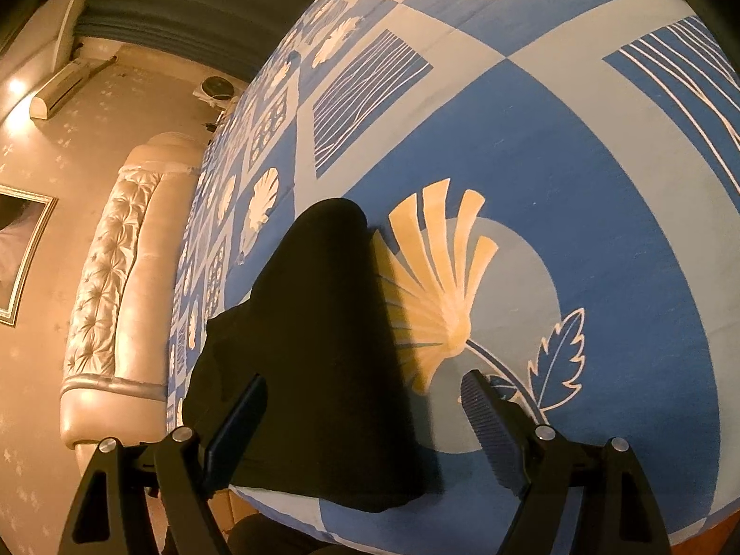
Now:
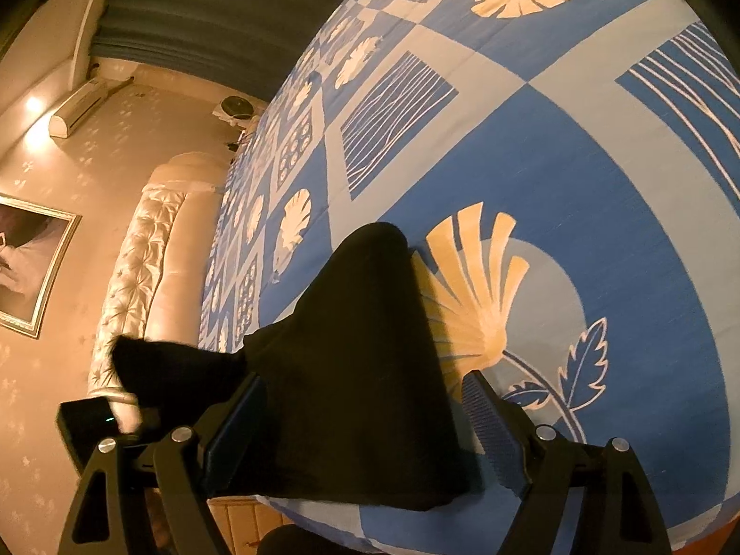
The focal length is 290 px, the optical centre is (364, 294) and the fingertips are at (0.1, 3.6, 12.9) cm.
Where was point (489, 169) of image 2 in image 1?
[459, 144]
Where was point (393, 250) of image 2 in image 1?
[347, 226]
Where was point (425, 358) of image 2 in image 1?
[382, 345]
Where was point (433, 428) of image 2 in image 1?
[388, 422]
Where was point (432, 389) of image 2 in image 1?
[391, 379]
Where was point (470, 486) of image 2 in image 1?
[429, 486]
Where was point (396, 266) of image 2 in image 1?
[354, 245]
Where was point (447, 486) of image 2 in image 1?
[403, 485]
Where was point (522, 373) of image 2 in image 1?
[487, 366]
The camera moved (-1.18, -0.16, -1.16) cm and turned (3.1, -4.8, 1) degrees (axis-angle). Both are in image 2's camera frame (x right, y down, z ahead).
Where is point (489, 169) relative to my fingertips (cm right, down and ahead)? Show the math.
Same point in image 1: (459, 144)
Lens distortion: too large to triangulate
Estimated depth ≈ 14.7 cm
Right of the camera ≈ 7.3 cm
Down from the camera ≈ -7.3 cm
From the fingertips = (right, down, depth) − fingertips = (7.3, -7.3, 14.7) − (0.1, 3.6, 12.9) = (7.2, -10.9, 1.8) cm
Between the fingers? no
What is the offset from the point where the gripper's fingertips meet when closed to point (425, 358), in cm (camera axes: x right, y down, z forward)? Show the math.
Same point in image 1: (382, 345)
Lens distortion: too large to triangulate
Estimated depth ≈ 14.7 cm
Right of the camera ≈ 3.2 cm
Down from the camera ≈ 3.4 cm
From the fingertips = (right, down, depth) − fingertips = (3.2, 3.4, 14.7) − (0.1, 3.6, 12.9) = (3.1, -0.2, 1.8) cm
Between the fingers? no
